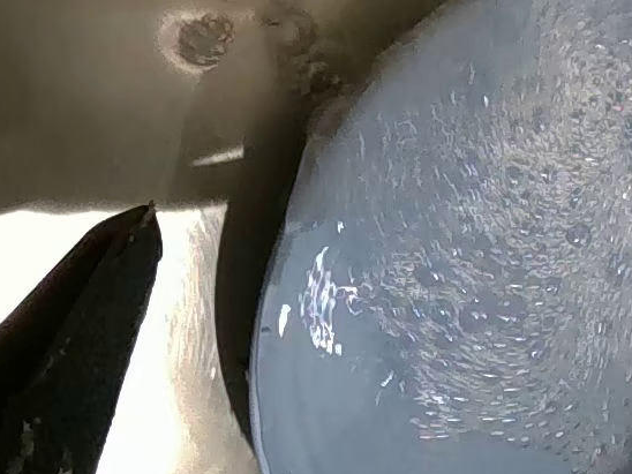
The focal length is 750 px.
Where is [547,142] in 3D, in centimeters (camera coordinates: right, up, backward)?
(5.9, 2.4, -19.0)

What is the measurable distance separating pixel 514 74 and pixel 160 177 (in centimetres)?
8.7

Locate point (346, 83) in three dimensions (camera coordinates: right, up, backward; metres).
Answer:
(0.008, 0.038, -0.189)

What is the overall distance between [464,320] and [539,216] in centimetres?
3.4

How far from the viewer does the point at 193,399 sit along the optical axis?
19.3cm

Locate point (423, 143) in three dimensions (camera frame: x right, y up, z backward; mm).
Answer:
(26, 22, -179)

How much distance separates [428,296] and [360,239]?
2.6 centimetres

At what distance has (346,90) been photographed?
0.619 feet

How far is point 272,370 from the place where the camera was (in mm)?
185

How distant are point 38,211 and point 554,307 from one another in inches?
5.32

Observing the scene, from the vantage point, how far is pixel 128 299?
10.8cm

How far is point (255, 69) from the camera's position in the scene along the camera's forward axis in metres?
0.18

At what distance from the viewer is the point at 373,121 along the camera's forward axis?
0.568 ft

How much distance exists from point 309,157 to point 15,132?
63 mm

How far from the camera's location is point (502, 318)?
203 millimetres

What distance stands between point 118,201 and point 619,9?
128mm

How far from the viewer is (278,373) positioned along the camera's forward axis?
0.19m

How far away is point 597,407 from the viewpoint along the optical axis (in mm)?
224
